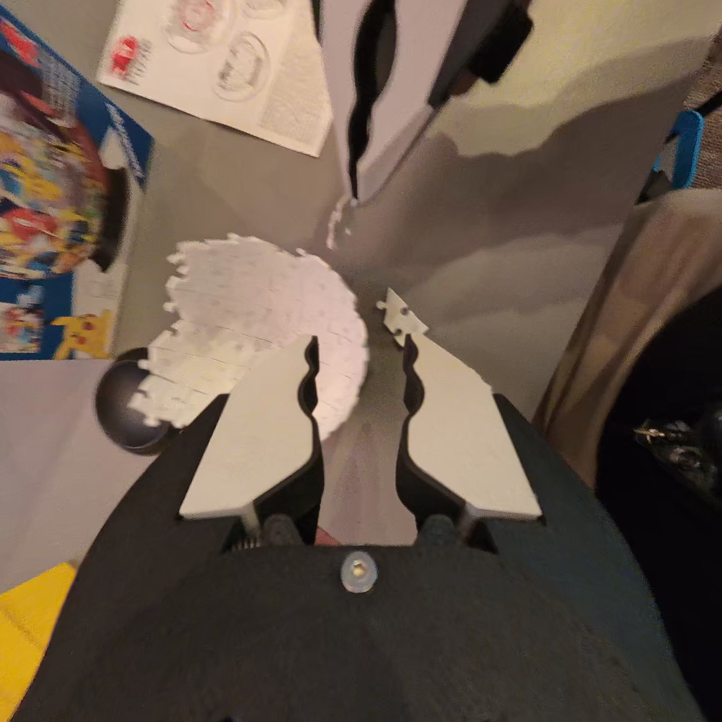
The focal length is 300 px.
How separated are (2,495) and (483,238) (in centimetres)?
47.4

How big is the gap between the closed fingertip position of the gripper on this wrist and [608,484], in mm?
203

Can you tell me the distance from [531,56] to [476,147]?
0.07 m

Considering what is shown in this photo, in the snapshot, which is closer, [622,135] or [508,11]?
[508,11]

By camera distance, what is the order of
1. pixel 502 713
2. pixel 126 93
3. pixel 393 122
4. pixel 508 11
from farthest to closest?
1. pixel 126 93
2. pixel 393 122
3. pixel 508 11
4. pixel 502 713

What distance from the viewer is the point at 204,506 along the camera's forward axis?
62mm

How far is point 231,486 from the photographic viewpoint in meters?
0.07

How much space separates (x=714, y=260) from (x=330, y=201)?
0.879 ft

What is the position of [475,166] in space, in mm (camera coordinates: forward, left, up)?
(215, -81, 138)

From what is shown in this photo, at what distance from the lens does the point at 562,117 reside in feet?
0.67

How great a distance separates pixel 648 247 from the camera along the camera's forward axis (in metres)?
0.22

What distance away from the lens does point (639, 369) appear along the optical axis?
0.681 ft

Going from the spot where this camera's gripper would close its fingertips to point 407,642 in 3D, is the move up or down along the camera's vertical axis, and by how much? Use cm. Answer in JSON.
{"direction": "down", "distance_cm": 4.9}

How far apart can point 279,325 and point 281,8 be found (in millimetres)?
250

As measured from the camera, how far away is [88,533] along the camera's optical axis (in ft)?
0.88

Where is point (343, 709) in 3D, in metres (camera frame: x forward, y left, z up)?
(0.037, 0.002, -0.042)

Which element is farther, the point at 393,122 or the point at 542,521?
the point at 393,122

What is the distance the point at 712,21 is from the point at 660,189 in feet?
1.55

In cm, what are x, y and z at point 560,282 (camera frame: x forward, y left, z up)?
(20.8, -13.7, 5.4)

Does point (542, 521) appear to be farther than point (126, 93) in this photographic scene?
No

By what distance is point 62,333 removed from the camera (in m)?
0.22

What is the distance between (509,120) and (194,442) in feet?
0.89

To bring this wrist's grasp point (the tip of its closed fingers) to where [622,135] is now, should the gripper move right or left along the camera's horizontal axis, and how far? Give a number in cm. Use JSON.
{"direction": "right", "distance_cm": 17.2}

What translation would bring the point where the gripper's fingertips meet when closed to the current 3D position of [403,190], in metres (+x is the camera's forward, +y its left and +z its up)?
(0.080, -0.031, 0.115)

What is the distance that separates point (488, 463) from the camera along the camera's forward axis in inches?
2.79

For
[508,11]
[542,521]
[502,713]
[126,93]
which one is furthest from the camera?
[126,93]

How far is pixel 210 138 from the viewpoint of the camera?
0.24 meters
